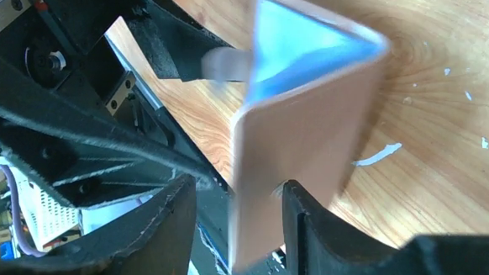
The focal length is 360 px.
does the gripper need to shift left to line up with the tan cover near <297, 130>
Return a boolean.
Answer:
false
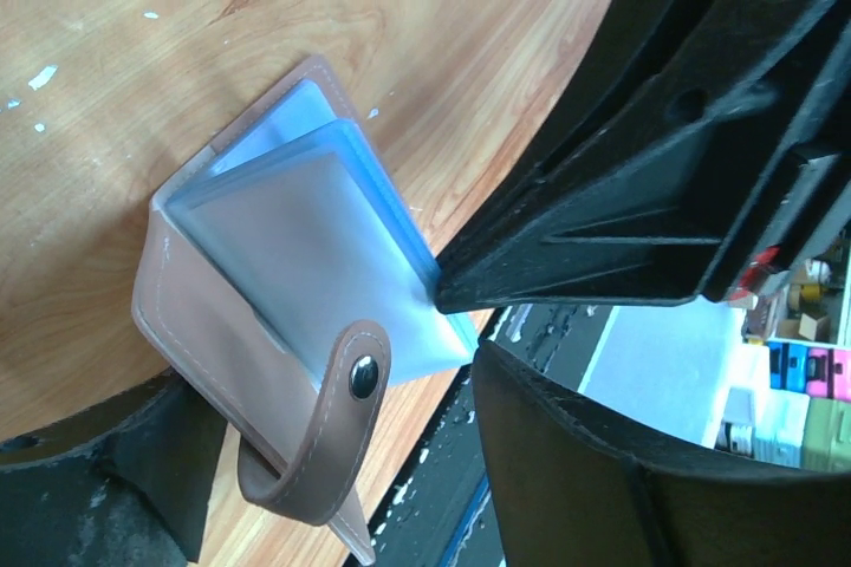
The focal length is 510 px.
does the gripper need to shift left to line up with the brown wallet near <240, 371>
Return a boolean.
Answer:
true
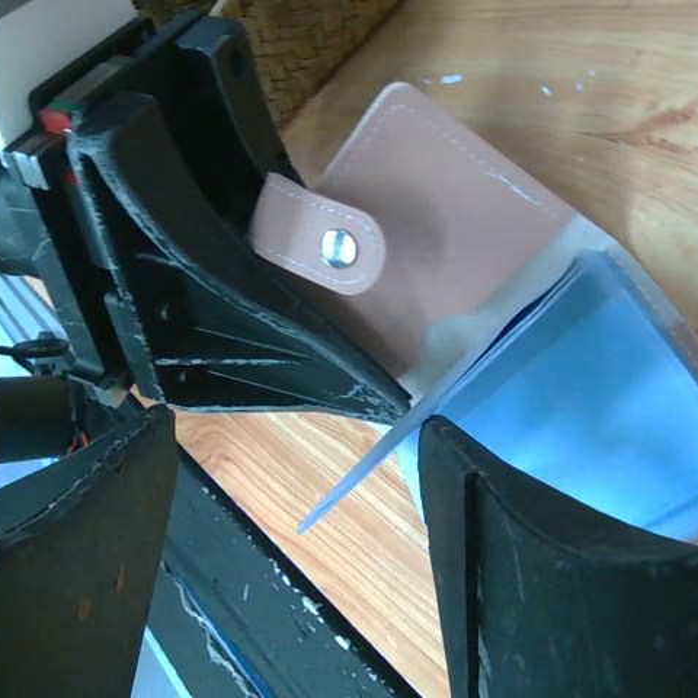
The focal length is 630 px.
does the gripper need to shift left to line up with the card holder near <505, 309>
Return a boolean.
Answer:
false
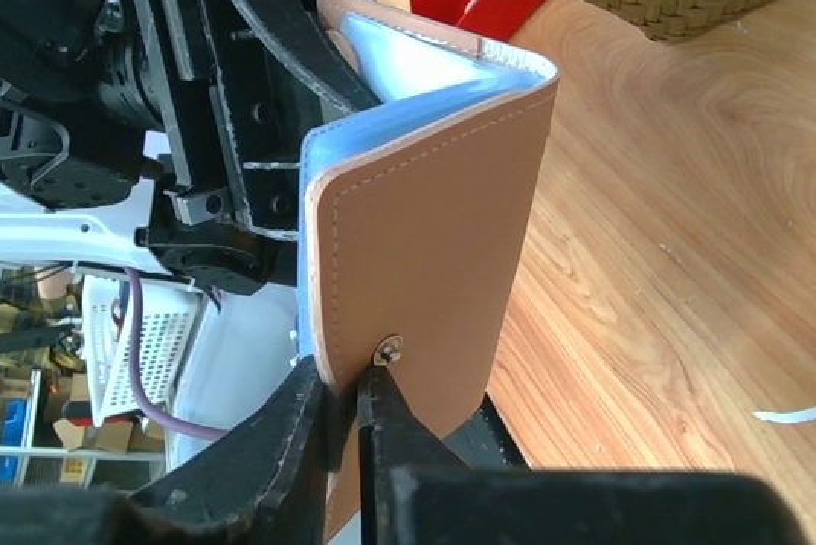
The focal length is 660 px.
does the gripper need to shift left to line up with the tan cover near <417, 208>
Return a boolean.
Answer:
false
